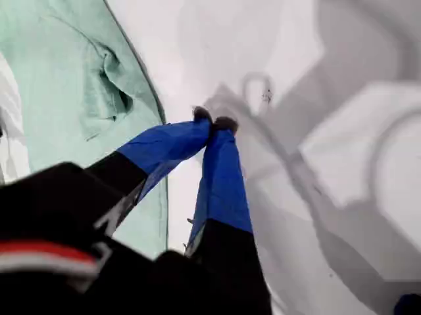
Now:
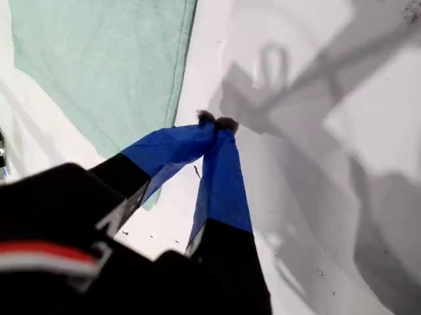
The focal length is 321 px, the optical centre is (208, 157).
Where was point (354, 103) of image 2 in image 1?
[265, 156]
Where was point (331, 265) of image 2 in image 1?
[302, 297]
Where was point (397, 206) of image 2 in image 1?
[318, 223]
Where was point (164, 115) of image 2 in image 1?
[157, 206]
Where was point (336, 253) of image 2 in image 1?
[301, 283]
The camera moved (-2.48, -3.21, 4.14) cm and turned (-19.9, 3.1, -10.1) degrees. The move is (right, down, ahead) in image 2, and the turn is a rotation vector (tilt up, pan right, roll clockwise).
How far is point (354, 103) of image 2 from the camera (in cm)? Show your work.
In image 1: (265, 156)
Lens distortion: small
Corrected for the turn = (265, 156) rotated by (19.9, -3.1, 10.1) degrees = (259, 50)
Disparity in x = 259 - 354 = -95 px
Pixels from centre = 259 - 208 = 51 px
Depth = (focal length * move right - pixels from centre * move ahead) / disparity = (321 * (-2.48) - 51 * 4.14) / (-95) = (-796.08 - 211.14) / (-95) = -1007.22 / (-95) = 10.6 cm
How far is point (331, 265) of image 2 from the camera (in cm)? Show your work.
In image 1: (302, 297)
Lens distortion: small
Corrected for the turn = (302, 297) rotated by (19.9, -3.1, 10.1) degrees = (262, 188)
Disparity in y = 188 - 265 = -77 px
Pixels from centre = 188 - 157 = 31 px
Depth = (focal length * move down - pixels from centre * move ahead) / disparity = (321 * (-3.21) - 31 * 4.14) / (-77) = (-1030.41 - 128.34) / (-77) = -1158.75 / (-77) = 15.0 cm
